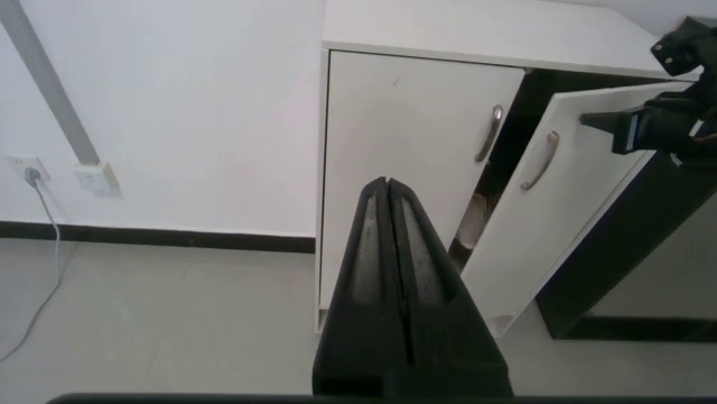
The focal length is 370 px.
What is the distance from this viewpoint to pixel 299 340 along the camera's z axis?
735 mm

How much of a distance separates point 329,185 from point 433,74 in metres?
0.172

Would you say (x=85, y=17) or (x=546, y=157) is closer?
(x=546, y=157)

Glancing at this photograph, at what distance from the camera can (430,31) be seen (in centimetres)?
35.7

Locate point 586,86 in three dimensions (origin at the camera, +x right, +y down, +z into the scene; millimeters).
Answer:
(243, -125, 383)

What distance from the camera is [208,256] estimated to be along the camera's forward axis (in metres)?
0.839

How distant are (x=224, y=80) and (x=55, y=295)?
1.933ft

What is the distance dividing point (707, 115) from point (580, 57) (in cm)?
13.6

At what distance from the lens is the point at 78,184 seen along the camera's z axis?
0.720 m

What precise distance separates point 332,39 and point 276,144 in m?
0.364

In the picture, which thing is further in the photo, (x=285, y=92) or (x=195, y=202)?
(x=195, y=202)

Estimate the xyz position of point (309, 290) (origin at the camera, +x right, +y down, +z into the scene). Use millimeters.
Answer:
(-104, 187, 812)

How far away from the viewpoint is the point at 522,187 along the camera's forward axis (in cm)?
42.8

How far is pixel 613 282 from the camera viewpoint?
61.2 cm

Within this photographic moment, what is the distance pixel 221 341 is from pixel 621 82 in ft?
2.468

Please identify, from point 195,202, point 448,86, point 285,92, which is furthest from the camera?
point 195,202

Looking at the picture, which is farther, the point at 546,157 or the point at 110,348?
the point at 110,348

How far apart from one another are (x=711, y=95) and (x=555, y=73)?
0.142m

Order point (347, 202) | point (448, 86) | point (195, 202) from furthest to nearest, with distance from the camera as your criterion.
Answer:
1. point (195, 202)
2. point (347, 202)
3. point (448, 86)

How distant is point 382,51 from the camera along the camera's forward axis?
1.069 feet

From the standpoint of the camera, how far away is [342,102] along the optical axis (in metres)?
0.361

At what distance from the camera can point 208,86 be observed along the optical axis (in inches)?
23.06

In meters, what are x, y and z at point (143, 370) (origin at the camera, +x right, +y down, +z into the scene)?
(-0.393, 0.305, 0.669)
